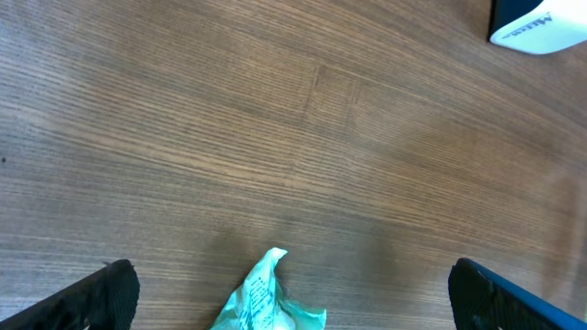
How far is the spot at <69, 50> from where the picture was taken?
7.1 inches

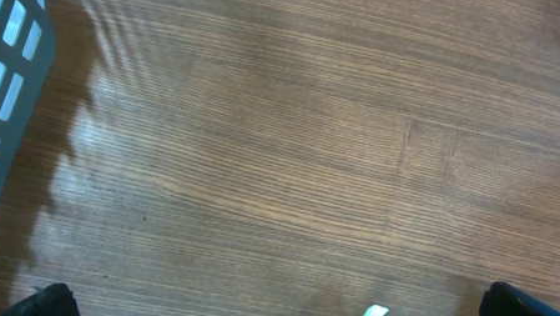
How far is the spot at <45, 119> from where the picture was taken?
10.7 inches

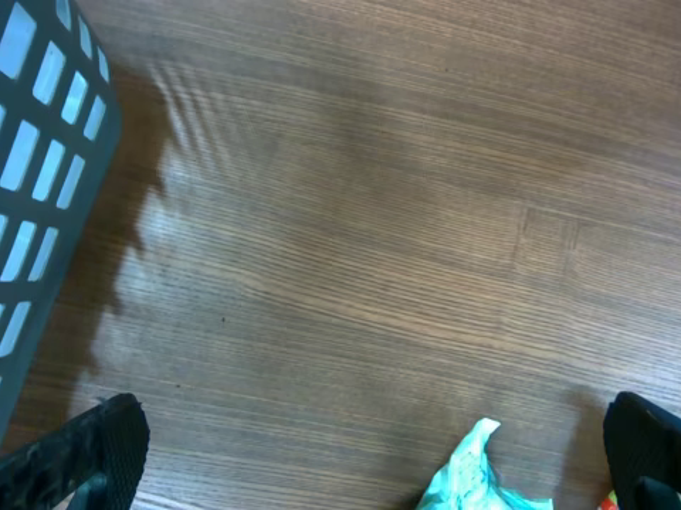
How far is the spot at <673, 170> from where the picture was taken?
11.7 inches

